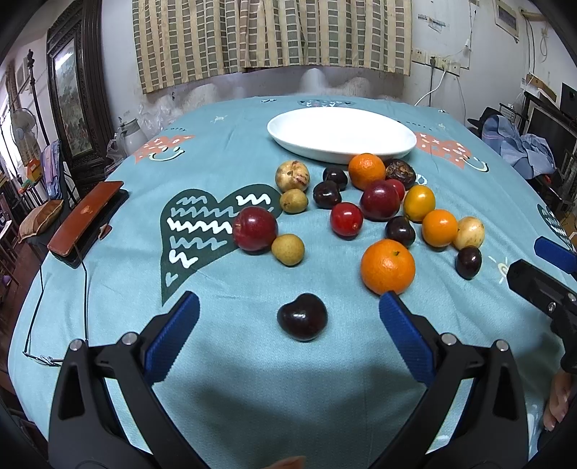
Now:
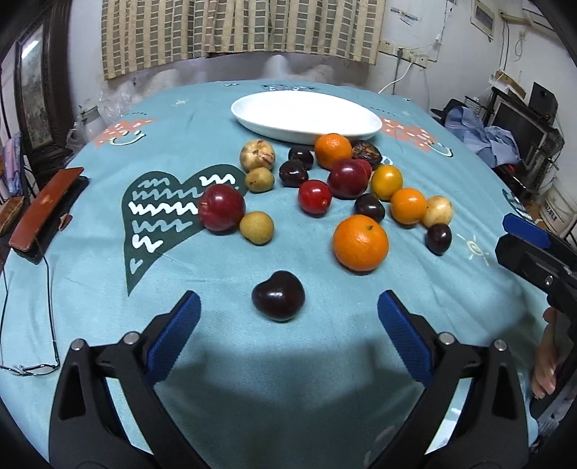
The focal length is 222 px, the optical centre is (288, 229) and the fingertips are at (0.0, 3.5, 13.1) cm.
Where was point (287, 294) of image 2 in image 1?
[310, 316]
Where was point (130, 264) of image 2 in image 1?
[165, 277]
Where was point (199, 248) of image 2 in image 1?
[232, 266]
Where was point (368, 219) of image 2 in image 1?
[396, 244]
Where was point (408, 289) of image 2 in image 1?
[431, 314]
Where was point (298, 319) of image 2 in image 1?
[320, 340]
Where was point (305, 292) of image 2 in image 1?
[329, 315]
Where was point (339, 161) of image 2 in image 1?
[372, 182]
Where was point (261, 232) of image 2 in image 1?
[291, 254]
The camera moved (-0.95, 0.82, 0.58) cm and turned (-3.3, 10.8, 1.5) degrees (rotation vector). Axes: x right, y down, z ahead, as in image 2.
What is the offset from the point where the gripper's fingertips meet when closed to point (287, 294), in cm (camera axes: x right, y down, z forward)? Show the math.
Match in image 1: (310, 316)
Lens distortion: small
With the camera's turn undone = (310, 316) rotated by (3.3, -10.8, -1.5) degrees = (270, 301)
Disparity in x = 270 - 287 = -17 px
Pixels from centre = 270 - 288 = -18 px
Depth = (focal length × move right - pixels from centre × move ahead) / disparity = (222 × (-0.95) - (-18) × 0.58) / (-17) = (-210.9 - (-10.44)) / (-17) = -200.46 / (-17) = 11.8 cm
Right of the camera ≈ 0.0 cm
Down from the camera ≈ 3.6 cm
From the fingertips = (right, down, depth) - fingertips = (0.0, 3.6, 11.8) - (0.0, 3.5, 13.1) = (0.0, 0.1, -1.3) cm
Between the fingers? yes
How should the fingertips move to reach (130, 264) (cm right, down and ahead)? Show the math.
Match in image 1: (165, 277)
Lens distortion: too large to triangulate
Depth ≈ 14.5 cm
Right of the camera ≈ -12.8 cm
Down from the camera ≈ 2.8 cm
From the fingertips = (right, down, depth) - fingertips = (-12.8, 2.8, 14.5) - (0.0, 3.5, 13.1) = (-12.8, -0.7, 1.4) cm
Between the fingers? no
